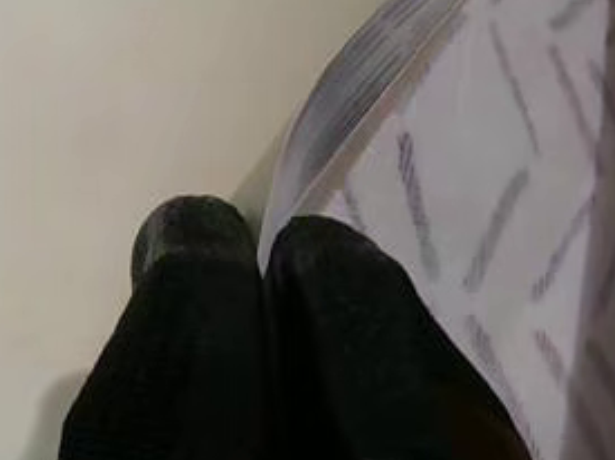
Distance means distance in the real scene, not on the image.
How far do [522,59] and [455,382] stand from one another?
16.2cm

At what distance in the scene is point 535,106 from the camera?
8.64 inches

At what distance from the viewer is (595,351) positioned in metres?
0.212

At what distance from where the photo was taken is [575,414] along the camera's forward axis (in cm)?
20.8

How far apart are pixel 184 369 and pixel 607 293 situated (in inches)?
6.51

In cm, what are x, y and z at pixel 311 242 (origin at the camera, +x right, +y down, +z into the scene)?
(0.0, 0.1, 9.2)

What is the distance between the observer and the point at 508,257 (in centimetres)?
20.9

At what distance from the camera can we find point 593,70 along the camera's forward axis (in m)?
0.227

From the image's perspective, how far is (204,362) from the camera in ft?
0.231

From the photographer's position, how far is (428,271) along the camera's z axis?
202 millimetres

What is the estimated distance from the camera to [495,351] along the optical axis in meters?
0.204

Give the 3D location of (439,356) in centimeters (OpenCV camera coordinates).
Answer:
(1.0, 1.0, 7.5)

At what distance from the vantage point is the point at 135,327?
7.7cm

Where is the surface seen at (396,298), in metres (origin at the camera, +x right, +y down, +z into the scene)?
(0.008, 0.006, 0.080)
